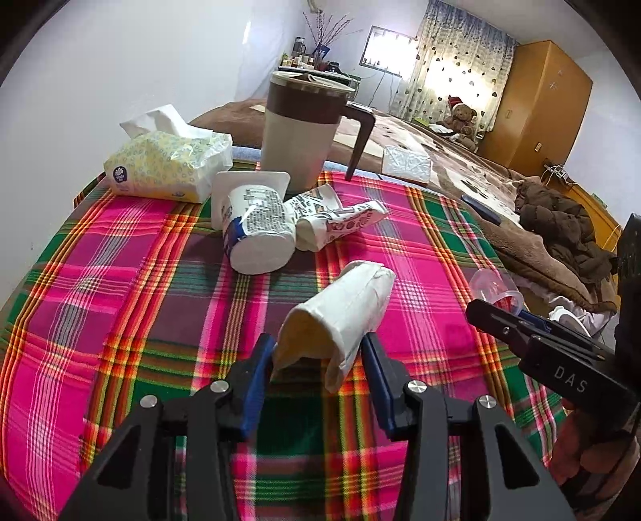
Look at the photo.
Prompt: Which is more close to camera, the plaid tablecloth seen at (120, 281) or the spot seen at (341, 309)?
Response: The spot seen at (341, 309).

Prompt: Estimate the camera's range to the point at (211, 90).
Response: 1133mm.

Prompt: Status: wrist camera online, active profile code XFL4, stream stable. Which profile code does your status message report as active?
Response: The active profile code is XFL4.

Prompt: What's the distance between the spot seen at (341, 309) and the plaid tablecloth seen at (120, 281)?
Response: Just about 163mm.

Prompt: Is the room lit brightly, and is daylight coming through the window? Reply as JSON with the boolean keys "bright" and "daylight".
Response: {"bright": true, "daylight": true}

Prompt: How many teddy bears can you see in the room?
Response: There is one teddy bear.

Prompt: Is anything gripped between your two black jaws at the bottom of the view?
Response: No clear grip is visible; the crumpled white item lies just beyond the tips of the open jaws.

